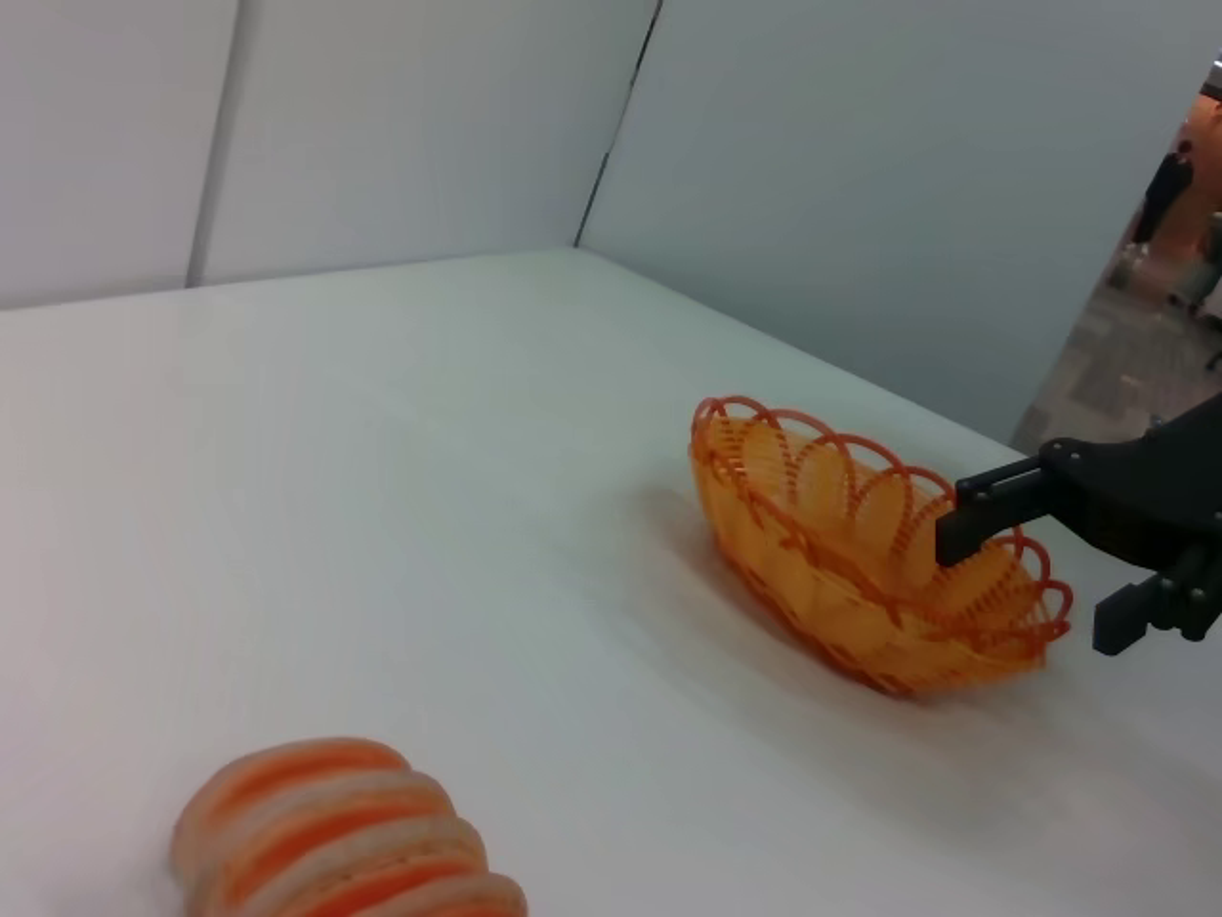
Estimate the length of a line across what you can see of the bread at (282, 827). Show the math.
Actual span ≈ 6.0 cm
Opposite edges: (176, 827), (472, 827)
Apparent span = 472 - 176 = 296 px
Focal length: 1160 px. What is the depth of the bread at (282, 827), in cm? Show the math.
Depth = focal length × actual span / apparent span = 1160 × 6.0 / 296 = 23.5 cm
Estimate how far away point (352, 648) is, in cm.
35.0
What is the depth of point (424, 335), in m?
0.613
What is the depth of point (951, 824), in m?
0.376
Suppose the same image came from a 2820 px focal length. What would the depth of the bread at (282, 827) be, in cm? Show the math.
Depth = focal length × actual span / apparent span = 2820 × 6.0 / 296 = 57.2 cm
